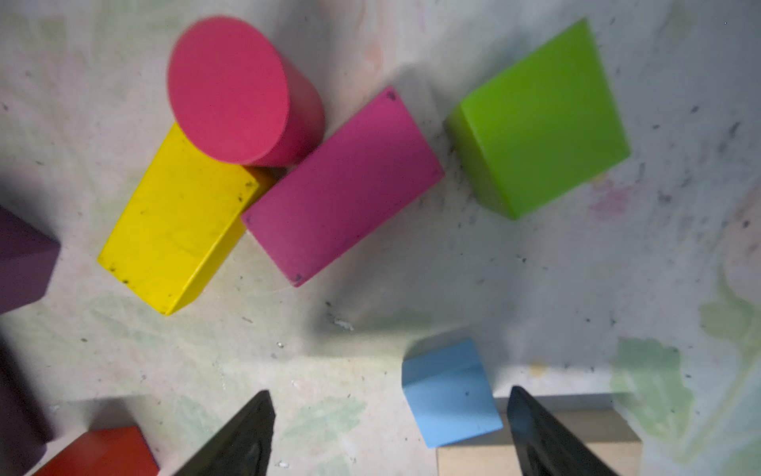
If the photo were a map with north at the top, would the green cube at (535, 129) be south of the yellow brick at (178, 230)?
Options: no | yes
no
If the pink block at (373, 167) were nudged slightly rightward in the image, would it get farther sideways from the yellow brick at (178, 230)?
Options: no | yes
yes
In the camera image, which way does the gripper travel when it goes straight from the yellow brick at (178, 230) over to the green cube at (535, 129): right or left?
Options: left | right
right
If each object's y is its pixel distance from the top edge of the image, which is farther from zero, the yellow brick at (178, 230) or the blue block at (445, 382)?
Options: the yellow brick | the blue block
the blue block
Turn the picture upside down. Is the green cube at (535, 129) now to the left or right of the pink block at (373, 167)?
Options: left | right
left
